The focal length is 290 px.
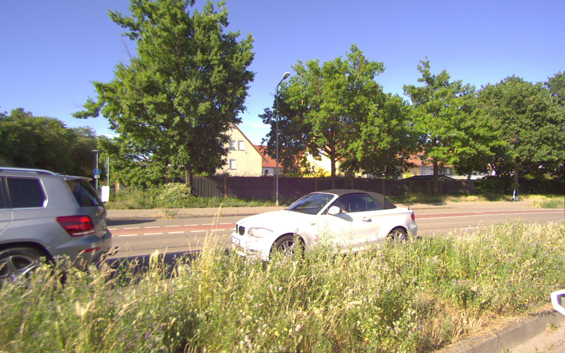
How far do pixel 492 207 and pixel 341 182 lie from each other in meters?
11.4

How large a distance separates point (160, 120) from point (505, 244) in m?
14.1

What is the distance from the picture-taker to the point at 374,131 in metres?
18.7

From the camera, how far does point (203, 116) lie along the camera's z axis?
18481 mm

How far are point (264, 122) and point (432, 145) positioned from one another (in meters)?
15.0

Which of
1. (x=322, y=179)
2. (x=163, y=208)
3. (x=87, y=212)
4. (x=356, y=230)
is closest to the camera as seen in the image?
(x=87, y=212)

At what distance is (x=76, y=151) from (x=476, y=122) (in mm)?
52860

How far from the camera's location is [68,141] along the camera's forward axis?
4478 cm

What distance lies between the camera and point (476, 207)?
21251mm

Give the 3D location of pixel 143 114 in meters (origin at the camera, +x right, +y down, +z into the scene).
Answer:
(-8.89, -3.86, 18.27)

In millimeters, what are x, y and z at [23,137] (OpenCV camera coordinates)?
(-28642, -4353, 31708)

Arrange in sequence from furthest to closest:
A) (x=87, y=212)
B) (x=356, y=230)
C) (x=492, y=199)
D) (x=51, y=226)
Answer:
(x=492, y=199) → (x=356, y=230) → (x=87, y=212) → (x=51, y=226)

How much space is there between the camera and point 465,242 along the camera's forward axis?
5243 mm

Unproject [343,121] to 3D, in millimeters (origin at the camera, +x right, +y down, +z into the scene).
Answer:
(4610, -4260, 22559)

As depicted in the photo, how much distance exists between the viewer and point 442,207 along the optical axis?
854 inches

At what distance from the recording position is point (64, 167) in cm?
3719

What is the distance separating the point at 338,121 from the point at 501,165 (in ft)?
88.9

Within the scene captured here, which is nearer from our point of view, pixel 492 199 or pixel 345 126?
pixel 345 126

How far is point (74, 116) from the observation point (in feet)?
57.2

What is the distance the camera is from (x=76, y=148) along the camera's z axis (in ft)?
149

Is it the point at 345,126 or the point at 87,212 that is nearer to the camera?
the point at 87,212

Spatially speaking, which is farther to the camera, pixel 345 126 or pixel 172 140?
pixel 345 126

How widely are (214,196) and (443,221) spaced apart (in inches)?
521
